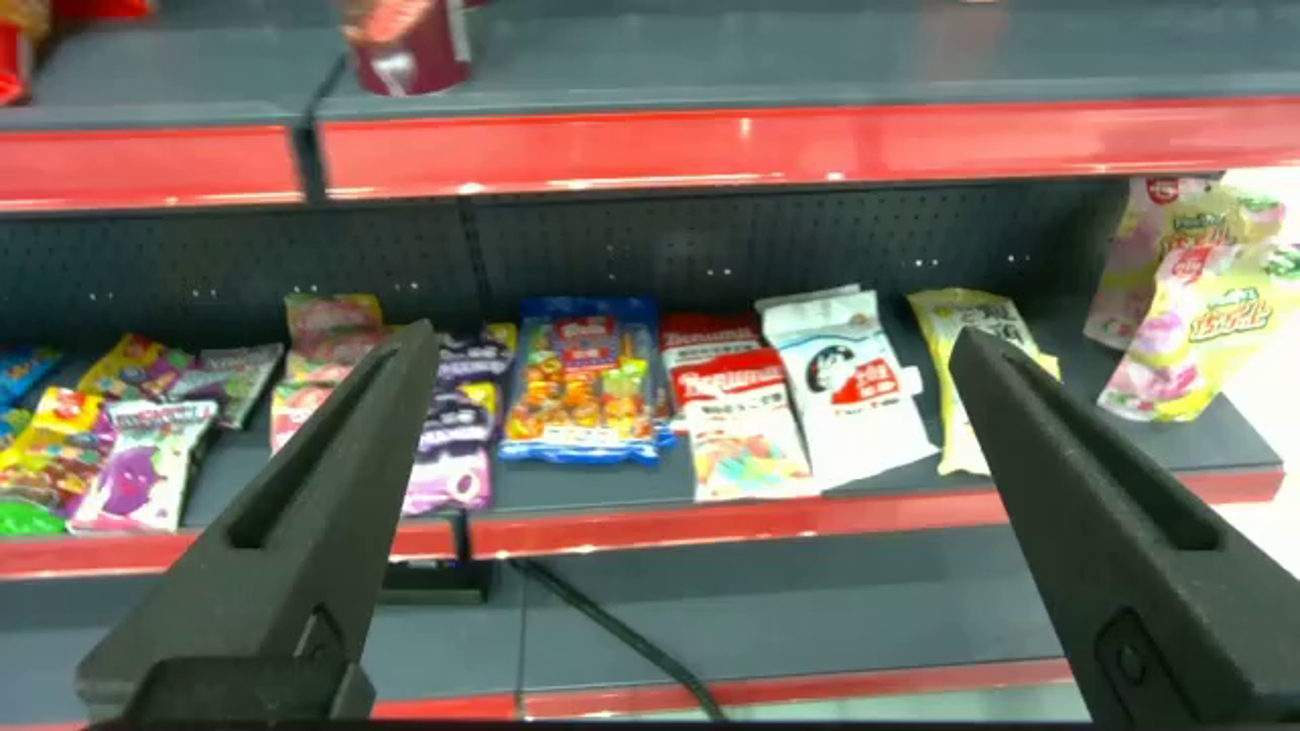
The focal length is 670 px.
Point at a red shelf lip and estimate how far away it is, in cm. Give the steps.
Location: (531, 153)
Edges: (809, 108), (811, 181)
Apparent size = √((811 − 809)² + (181 − 108)²) = 73 px
True size ≈ 3.8 cm
Distance = focal length × true size ÷ apparent size = 670 × 3.8 ÷ 73 = 34.9 cm
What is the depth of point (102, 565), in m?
0.658
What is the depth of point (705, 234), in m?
0.775
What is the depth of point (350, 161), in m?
0.357
